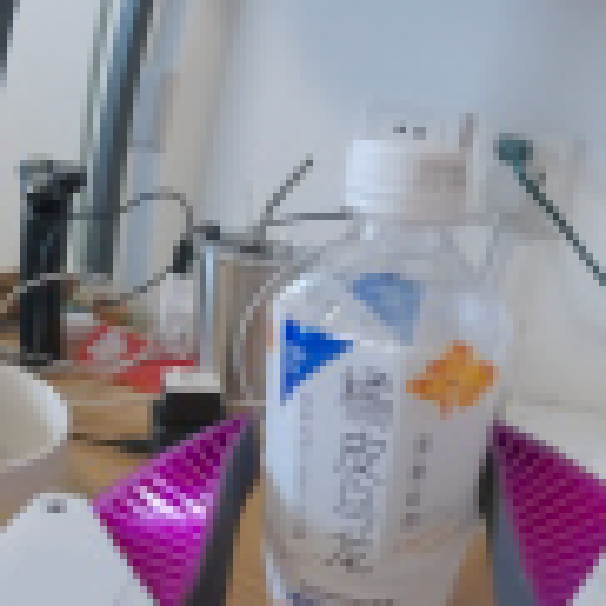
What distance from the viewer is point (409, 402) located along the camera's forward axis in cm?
10.1

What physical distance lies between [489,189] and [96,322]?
35.5cm

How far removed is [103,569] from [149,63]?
544mm

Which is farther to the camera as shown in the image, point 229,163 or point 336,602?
point 229,163

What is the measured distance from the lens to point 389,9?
43.5 centimetres

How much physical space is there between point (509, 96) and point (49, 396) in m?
0.382

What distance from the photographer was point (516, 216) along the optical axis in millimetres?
429

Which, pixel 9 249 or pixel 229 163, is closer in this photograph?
pixel 229 163

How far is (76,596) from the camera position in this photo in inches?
3.06

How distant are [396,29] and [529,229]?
0.198 m

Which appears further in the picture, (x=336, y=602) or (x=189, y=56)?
(x=189, y=56)

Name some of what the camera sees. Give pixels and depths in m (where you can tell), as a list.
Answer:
- dark jar [49, 229]: 0.386 m
- clear plastic water bottle [382, 416]

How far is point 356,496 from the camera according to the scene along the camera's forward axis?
11.1 cm

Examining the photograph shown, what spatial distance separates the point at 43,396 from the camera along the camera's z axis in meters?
0.242

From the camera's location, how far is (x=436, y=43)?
0.426m

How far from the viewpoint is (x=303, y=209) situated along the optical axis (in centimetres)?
50.1

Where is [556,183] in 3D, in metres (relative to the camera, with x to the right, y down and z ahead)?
(0.195, -0.088, 0.414)

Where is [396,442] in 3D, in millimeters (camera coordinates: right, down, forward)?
(16, 26, 104)
